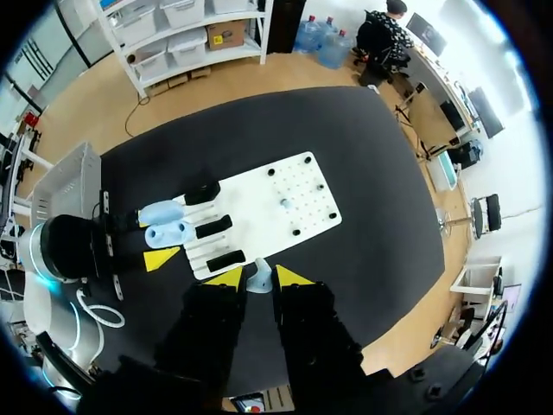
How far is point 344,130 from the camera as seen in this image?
39.4 cm

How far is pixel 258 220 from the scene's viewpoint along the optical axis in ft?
1.060

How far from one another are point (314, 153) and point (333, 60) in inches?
69.05

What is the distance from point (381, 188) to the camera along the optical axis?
37.1 cm

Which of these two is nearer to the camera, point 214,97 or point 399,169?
point 399,169

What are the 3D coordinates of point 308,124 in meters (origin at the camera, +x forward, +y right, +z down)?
(0.385, 0.096, -0.178)

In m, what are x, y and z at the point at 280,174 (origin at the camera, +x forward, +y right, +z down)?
(0.345, 0.028, -0.053)

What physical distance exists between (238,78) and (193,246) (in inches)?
60.43

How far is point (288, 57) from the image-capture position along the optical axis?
1435mm

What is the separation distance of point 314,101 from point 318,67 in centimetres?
159.4

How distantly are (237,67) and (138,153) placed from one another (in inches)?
59.43

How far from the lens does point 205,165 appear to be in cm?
34.3

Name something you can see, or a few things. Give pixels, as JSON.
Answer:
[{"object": "small pale earbud", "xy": [258, 280]}]

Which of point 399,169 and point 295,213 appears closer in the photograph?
point 295,213

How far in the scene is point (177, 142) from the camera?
34.7cm

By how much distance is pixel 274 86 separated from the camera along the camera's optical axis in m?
1.318

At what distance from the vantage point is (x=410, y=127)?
133.5 cm

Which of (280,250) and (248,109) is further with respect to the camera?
(248,109)
